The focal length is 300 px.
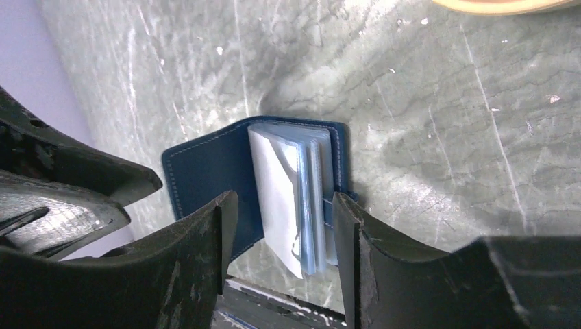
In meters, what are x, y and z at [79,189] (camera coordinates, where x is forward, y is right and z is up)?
(0.139, -0.102, -0.013)

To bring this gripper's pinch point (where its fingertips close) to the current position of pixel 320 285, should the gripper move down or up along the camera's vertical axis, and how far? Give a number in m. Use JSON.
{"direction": "down", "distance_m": 0.080}

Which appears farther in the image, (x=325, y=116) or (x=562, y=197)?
(x=325, y=116)

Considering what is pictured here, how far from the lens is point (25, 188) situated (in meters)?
0.132

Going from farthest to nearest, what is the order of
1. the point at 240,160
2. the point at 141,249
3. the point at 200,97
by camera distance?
the point at 200,97
the point at 240,160
the point at 141,249

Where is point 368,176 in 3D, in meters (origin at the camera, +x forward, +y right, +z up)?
(0.171, 0.042, -0.008)

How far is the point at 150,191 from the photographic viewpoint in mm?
172

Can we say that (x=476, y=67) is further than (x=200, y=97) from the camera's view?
No

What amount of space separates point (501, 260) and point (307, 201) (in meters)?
0.148

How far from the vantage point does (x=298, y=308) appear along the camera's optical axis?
27.3 centimetres

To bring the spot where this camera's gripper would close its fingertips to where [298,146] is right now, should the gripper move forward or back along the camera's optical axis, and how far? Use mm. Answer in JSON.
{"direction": "forward", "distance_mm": 21}

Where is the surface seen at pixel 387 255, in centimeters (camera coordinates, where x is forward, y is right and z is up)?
(6.7, 2.1, -2.1)

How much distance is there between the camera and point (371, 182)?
17.1 cm

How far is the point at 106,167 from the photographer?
16.7 centimetres

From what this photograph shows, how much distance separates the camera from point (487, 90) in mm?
117

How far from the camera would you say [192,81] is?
0.918 ft

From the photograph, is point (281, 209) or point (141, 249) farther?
point (281, 209)

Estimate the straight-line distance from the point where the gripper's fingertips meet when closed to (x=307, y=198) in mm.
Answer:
33

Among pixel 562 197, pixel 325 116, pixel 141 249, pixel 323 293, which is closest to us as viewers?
pixel 141 249

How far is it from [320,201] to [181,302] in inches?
4.54

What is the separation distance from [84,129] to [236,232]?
26.84 inches

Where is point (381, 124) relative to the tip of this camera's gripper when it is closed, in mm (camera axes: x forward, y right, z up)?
(6, 51, 39)

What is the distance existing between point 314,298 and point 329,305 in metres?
0.016

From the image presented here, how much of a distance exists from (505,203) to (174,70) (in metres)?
0.294

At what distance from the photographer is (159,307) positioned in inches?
2.58

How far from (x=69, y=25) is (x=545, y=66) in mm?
678

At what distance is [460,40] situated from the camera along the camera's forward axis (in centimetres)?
11.8
